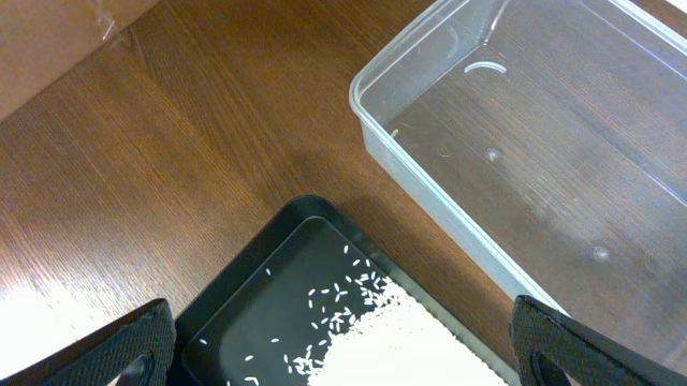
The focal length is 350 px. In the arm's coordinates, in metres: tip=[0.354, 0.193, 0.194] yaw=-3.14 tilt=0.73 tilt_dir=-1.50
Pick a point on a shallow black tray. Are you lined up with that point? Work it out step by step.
Shallow black tray: at (251, 309)
Going straight down, the gripper lands at: (357, 298)
Offset right in the image ~ -0.088 m
Offset up in the image ~ -0.010 m
Image right, in the arm's axes = (cos(yaw), sin(yaw)) = (cos(-3.14), sin(-3.14)) = (-1.000, -0.002)
Image up, in the arm's axes = (-sin(yaw), cos(yaw)) = (0.002, -1.000)
Move = offset right * image right + offset up * image up = -0.088 * (-1.000, -0.002) + (-0.010) * (0.002, -1.000) = (0.088, 0.010) m
Target = tip + move = (0.354, 0.193) + (0.088, 0.010) = (0.442, 0.203) m
Distance to move = sqrt(0.088**2 + 0.010**2) = 0.089 m
Lined up (within 0.02 m)? 0.089 >= 0.02, so no
